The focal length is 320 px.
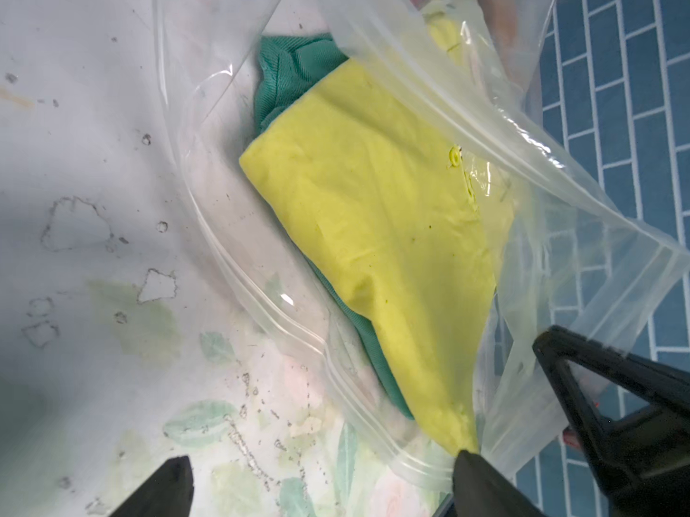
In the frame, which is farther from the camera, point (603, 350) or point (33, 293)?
point (603, 350)

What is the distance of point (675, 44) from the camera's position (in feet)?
1.810

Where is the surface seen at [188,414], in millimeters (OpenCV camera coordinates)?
(-72, 67, 138)

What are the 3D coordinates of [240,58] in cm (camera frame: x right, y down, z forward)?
(-6.0, -10.6, 18.5)

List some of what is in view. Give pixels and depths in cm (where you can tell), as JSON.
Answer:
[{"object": "floral counter", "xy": [24, 221], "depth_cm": 10.2}, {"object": "vacuum bag", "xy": [591, 270]}]

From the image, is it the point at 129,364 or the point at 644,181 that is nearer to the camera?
the point at 129,364

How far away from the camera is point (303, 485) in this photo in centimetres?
18.9

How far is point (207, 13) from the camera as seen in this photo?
17.0 centimetres

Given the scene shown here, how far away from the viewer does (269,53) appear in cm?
19.9

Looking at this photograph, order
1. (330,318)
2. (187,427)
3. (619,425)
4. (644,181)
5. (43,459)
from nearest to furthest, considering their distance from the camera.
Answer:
1. (43,459)
2. (187,427)
3. (619,425)
4. (330,318)
5. (644,181)

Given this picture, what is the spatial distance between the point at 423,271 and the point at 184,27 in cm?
19.5

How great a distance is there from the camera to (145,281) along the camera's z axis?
13.0 centimetres

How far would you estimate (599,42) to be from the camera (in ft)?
1.993

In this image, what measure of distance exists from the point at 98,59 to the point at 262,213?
0.093m

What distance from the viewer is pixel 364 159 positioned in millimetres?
197

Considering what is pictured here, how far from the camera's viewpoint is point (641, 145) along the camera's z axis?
0.563 m

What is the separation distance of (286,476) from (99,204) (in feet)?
0.541

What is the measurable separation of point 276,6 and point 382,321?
200 mm
